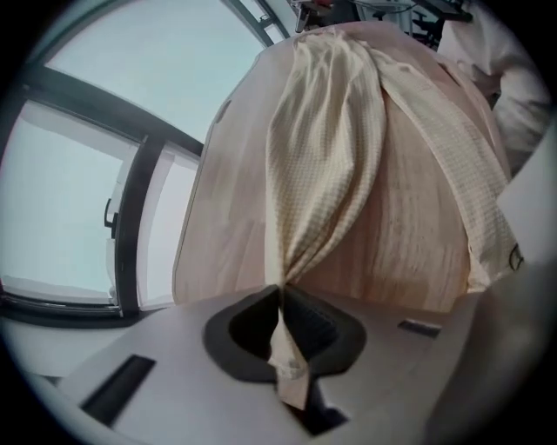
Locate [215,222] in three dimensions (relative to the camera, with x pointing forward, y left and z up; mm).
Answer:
(270, 139, -1)

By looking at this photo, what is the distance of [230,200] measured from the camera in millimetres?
256

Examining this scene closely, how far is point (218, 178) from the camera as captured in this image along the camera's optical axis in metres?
0.294

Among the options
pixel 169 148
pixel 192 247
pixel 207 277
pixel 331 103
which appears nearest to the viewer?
pixel 331 103

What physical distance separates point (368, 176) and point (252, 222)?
0.180 m

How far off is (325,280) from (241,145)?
1.029 feet

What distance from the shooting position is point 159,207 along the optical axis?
1.706ft

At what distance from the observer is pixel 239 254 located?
0.221 meters

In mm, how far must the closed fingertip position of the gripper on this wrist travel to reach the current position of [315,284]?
60

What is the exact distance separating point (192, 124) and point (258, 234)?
860 mm

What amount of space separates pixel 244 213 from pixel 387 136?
251mm

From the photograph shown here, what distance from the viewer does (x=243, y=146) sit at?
269mm

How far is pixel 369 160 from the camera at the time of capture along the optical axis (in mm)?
134

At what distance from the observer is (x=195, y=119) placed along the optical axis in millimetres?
593

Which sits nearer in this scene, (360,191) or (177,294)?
(360,191)

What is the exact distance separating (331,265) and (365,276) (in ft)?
0.137

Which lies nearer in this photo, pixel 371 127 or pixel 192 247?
pixel 371 127

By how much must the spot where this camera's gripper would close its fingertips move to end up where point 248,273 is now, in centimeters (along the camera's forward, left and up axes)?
(9.6, 5.9, -3.3)

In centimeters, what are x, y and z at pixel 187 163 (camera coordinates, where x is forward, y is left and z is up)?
(59.6, 49.8, 31.5)

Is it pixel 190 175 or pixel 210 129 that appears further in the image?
pixel 190 175

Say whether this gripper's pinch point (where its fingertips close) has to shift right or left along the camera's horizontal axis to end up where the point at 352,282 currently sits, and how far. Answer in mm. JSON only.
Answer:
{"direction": "right", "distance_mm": 78}

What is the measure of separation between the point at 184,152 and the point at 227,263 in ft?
2.144

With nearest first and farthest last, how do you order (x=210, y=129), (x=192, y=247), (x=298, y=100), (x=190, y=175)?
(x=298, y=100), (x=192, y=247), (x=210, y=129), (x=190, y=175)

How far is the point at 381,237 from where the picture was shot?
125mm

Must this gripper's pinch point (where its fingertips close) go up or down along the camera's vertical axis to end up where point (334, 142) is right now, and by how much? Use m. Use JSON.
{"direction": "up", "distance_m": 0.159}

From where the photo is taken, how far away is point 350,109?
142mm

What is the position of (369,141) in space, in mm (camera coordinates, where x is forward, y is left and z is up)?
(136, -119, 106)
